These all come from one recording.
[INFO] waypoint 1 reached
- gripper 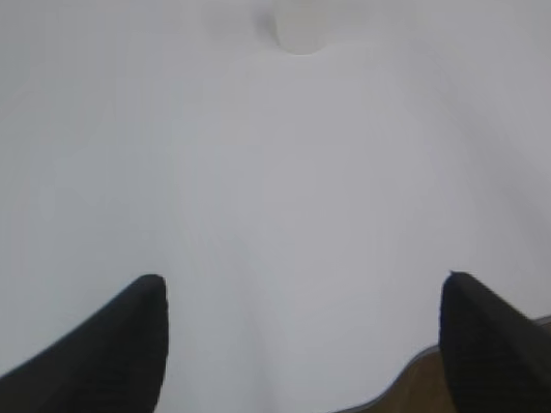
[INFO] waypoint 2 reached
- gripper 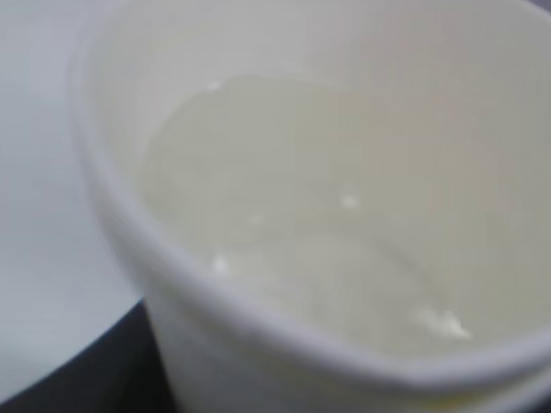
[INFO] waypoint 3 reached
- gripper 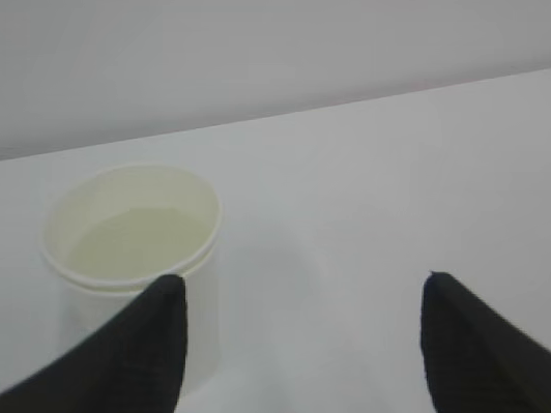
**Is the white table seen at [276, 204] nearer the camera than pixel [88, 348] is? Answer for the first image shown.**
no

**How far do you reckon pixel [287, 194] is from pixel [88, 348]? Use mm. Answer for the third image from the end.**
350

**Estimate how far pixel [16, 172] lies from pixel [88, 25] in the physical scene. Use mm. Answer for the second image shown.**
193

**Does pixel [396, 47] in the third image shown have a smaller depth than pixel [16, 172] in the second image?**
no

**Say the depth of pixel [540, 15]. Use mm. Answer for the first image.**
563

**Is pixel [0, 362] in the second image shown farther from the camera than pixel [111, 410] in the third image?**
yes

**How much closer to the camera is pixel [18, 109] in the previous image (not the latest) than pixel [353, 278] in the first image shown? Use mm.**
58

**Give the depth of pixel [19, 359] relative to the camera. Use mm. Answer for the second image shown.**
211

